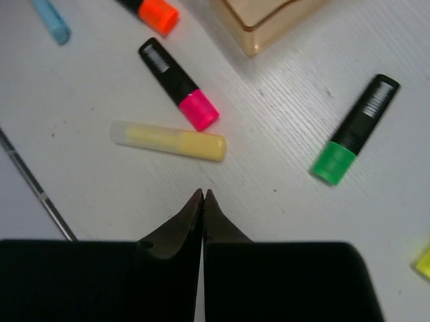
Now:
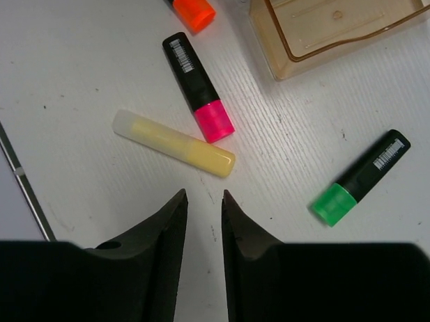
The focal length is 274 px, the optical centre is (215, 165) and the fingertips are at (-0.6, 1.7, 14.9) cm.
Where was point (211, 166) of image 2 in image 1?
[204, 153]
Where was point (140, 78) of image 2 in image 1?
[126, 88]
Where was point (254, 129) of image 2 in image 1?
[238, 108]
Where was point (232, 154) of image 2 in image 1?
[222, 136]
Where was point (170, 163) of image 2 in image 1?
[168, 159]
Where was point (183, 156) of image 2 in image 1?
[177, 149]
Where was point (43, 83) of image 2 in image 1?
[47, 114]
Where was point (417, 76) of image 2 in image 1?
[391, 16]
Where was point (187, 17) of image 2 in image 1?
[154, 22]
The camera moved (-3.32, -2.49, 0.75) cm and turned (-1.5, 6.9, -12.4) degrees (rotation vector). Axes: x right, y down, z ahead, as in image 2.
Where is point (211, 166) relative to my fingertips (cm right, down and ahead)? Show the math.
Match in image 1: (204, 153)
Lens distortion: small
With the camera's turn undone = (204, 153) rotated by (1.5, -6.9, 12.4) degrees = (175, 140)
Parallax in x = 175 - 211 = -36 px
Pixels from centre = 175 - 215 = -40 px
Depth = (focal length × move right - pixels from centre × move ahead) / parallax = (274 × (-3.32) - (-40) × 0.75) / (-36) = (-909.68 - (-30)) / (-36) = -879.68 / (-36) = 24.4 cm
Right of the camera = (x - centre x) × depth / focal length = (211 - 215) × 24.4 / 274 = -0.4 cm
Down from the camera = (y - centre y) × depth / focal length = (166 - 165) × 24.4 / 274 = 0.1 cm
From the fingertips = (right, down, depth) - fingertips = (-0.4, 0.1, 24.4) - (-0.6, 1.7, 14.9) = (0.2, -1.6, 9.5) cm
Would closing now pinch that exact spot? no
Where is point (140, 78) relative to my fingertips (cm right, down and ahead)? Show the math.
Match in image 1: (126, 88)
Lens distortion: small
With the camera's turn undone = (126, 88) rotated by (1.5, -6.9, 12.4) degrees = (108, 55)
Parallax in x = 108 - 140 = -32 px
Pixels from centre = 108 - 215 = -107 px
Depth = (focal length × move right - pixels from centre × move ahead) / parallax = (274 × (-3.32) - (-107) × 0.75) / (-32) = (-909.68 - (-80.25)) / (-32) = -829.43 / (-32) = 25.9 cm
Right of the camera = (x - centre x) × depth / focal length = (140 - 215) × 25.9 / 274 = -7.1 cm
Down from the camera = (y - centre y) × depth / focal length = (78 - 165) × 25.9 / 274 = -8.2 cm
From the fingertips = (right, down, depth) - fingertips = (-7.1, -8.2, 25.9) - (-0.6, 1.7, 14.9) = (-6.5, -9.9, 11.0) cm
Would closing now pinch that exact spot? no
